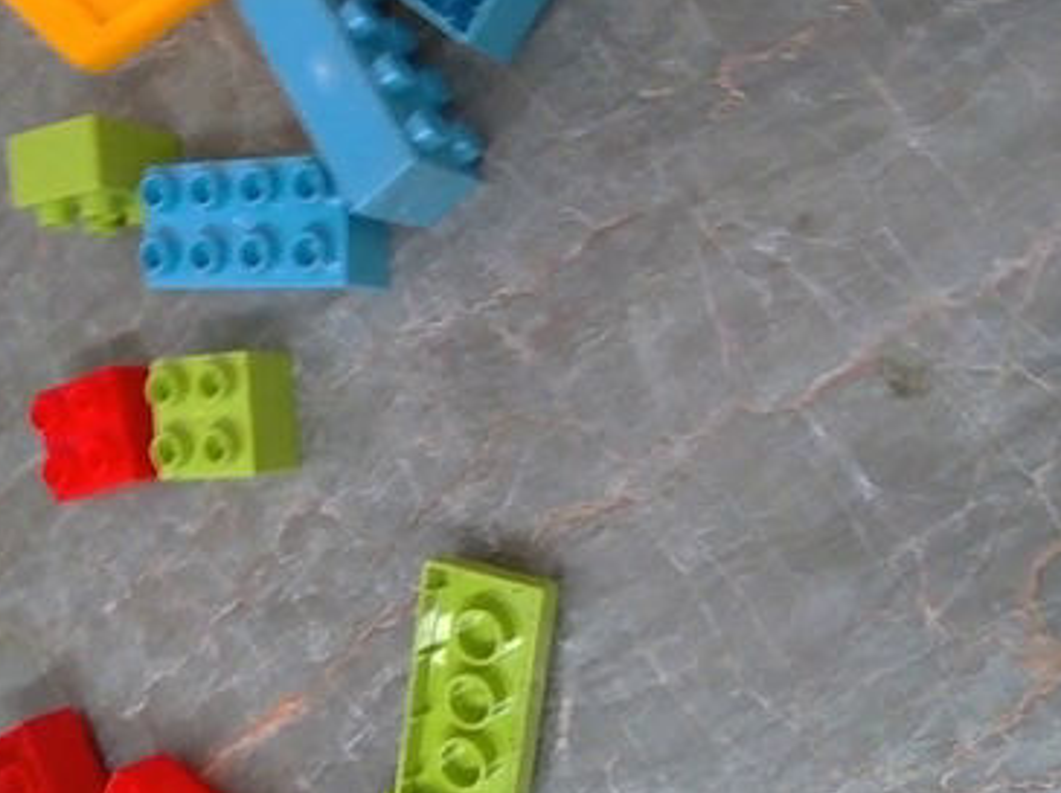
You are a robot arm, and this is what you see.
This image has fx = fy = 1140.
In a horizontally flipped copy of this photo, which side of the lime brick at [225, 408] would the small blue brick at [399, 155] be on: left or right?
1. right 2. left
2
After mirroring the image left-to-right, would the small blue brick at [399, 155] sit to the right or left of the lime brick at [225, 408]?
1. right 2. left
2
Taking image rows numbered from the bottom, is the row of the small blue brick at [399, 155] minus the row of the lime brick at [225, 408] negative or positive?
1. negative 2. positive
2
